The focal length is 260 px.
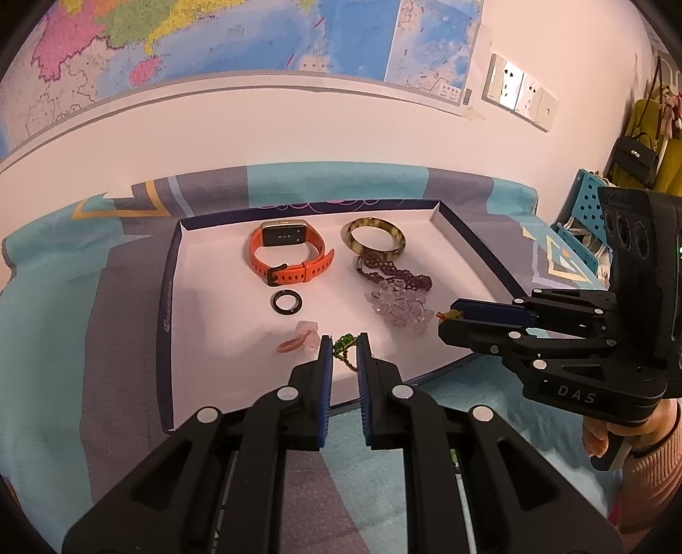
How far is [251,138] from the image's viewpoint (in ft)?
0.84

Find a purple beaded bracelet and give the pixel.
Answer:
(394,273)

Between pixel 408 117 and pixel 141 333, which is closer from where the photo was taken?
pixel 141 333

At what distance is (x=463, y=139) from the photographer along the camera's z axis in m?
0.35

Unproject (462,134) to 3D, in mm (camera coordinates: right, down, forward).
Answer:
(191, -224, 342)

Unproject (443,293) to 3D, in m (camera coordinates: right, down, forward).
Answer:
(0.095, 0.017, 0.232)

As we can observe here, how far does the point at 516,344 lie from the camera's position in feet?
0.36

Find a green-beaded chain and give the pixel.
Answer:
(343, 346)

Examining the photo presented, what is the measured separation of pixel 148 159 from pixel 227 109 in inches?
4.22

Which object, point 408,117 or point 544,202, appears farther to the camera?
point 544,202

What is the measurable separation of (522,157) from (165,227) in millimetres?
635

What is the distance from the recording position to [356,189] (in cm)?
32.7

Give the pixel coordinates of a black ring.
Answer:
(286,301)

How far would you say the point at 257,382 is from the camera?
15.0 centimetres

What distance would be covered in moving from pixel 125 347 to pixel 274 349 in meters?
0.12

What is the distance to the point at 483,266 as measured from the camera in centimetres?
25.5

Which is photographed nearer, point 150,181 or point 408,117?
point 150,181

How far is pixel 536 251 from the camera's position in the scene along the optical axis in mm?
332

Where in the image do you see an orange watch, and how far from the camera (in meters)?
(288, 256), 0.232 meters

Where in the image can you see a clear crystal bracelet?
[399,304]

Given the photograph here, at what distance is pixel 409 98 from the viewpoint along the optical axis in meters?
0.28

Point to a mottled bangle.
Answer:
[376,238]

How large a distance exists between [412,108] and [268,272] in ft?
0.93
